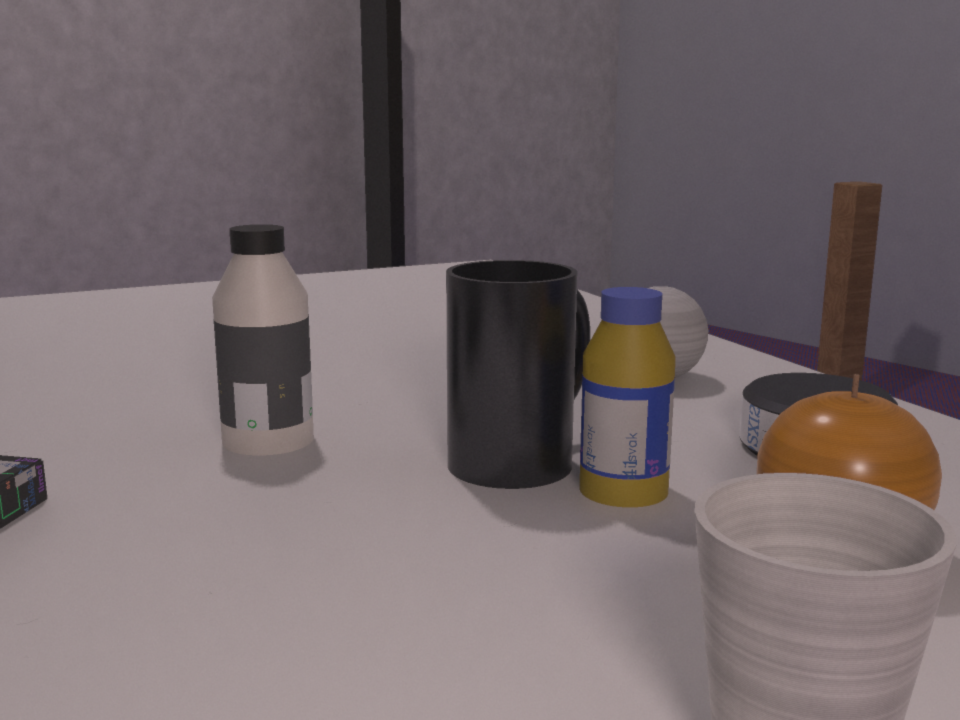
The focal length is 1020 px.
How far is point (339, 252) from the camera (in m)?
3.700
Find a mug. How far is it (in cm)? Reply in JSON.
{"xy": [513, 371], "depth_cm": 51.7}
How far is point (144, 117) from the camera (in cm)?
312.0
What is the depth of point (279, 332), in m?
0.566
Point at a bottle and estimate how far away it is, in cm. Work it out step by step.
Pixel: (627, 402)
Edge pixels: (622, 506), (632, 287)
Size in pixels = √((632 - 622)² + (506 - 287)²) = 219 px
Real size ≈ 10.9 cm
Distance = focal length × real size / size in pixels = 1020 × 10.9 / 219 = 50.8 cm
